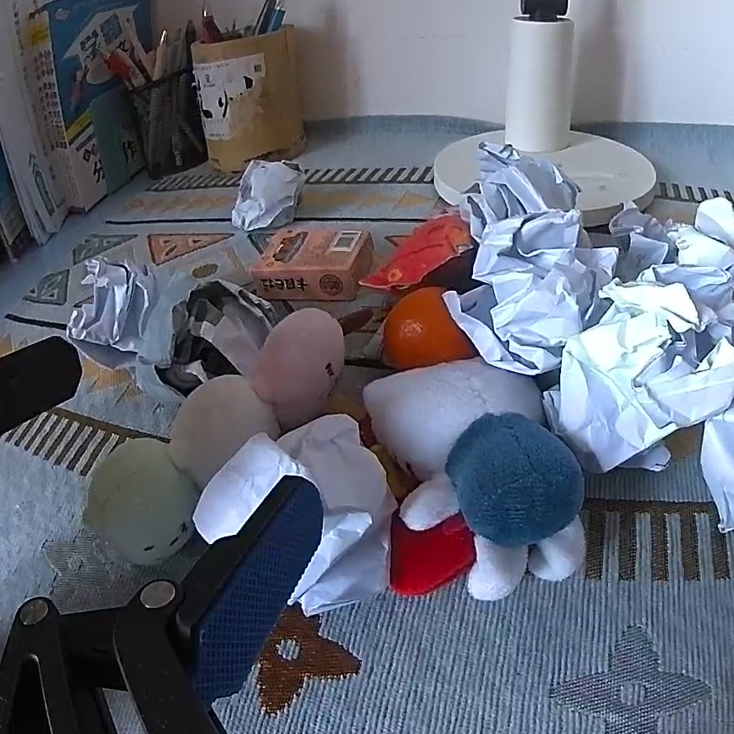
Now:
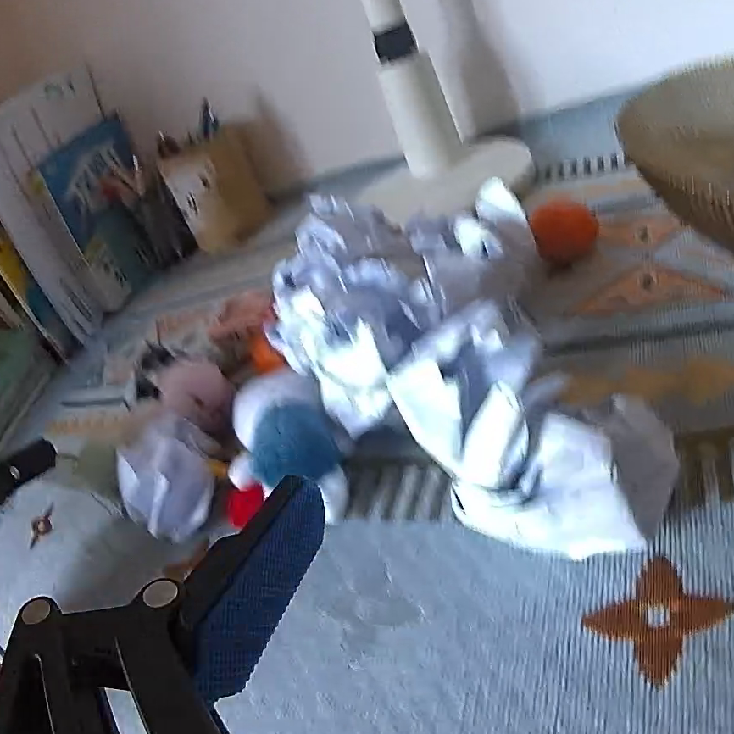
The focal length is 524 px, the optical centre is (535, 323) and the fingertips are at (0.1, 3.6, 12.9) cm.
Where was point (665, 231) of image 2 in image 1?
out of view
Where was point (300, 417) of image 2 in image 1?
[545, 443]
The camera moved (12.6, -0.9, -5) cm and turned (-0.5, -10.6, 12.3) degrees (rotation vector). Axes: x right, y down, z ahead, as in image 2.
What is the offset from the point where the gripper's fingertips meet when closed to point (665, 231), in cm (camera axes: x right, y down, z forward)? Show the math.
Same point in image 1: out of view, so can't triangulate
Estimated depth ≈ 29.2 cm
Right of the camera ≈ 7.5 cm
Down from the camera ≈ -5.3 cm
Offset = (right, down, depth) - fingertips = (7.5, -5.3, 29.2) - (0.1, 3.6, 12.9) = (7.4, -8.9, 16.3) cm
Between the fingers? no
